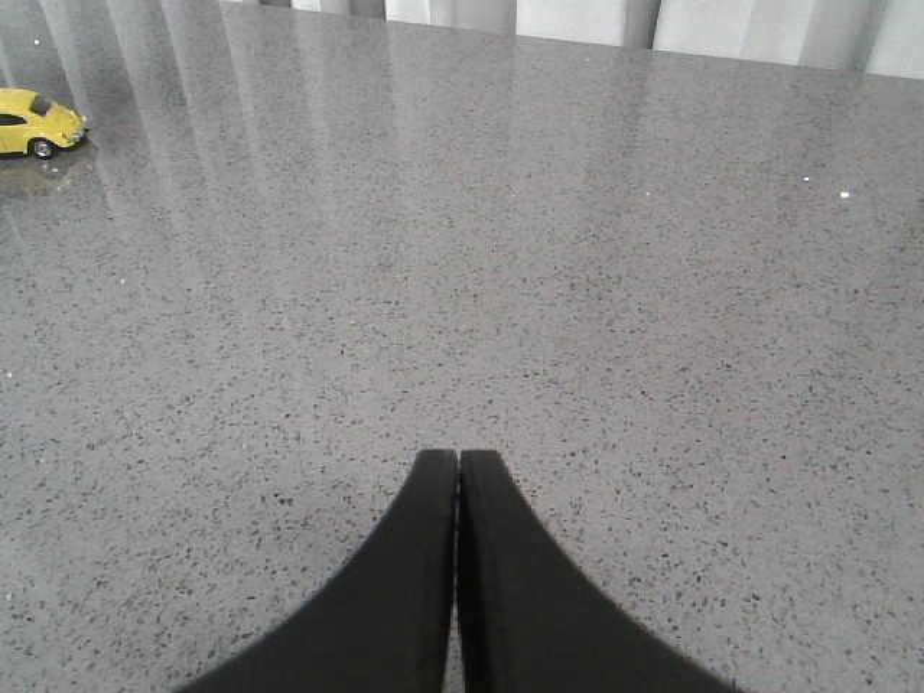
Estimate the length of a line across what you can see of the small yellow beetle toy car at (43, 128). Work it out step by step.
Real size ≈ 4.9 cm
Edges: (43, 97), (43, 158)
Size in the image = 158 − 97 = 61 px
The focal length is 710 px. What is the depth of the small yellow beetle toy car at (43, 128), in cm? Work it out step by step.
Distance from the camera = focal length × real size / size in the image = 710 × 4.9 / 61 = 57.0 cm
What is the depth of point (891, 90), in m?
0.611
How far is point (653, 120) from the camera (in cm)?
57.5
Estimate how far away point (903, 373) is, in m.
0.373
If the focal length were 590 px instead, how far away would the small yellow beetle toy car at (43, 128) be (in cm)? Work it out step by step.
Distance from the camera = focal length × real size / size in the image = 590 × 4.9 / 61 = 47.4 cm
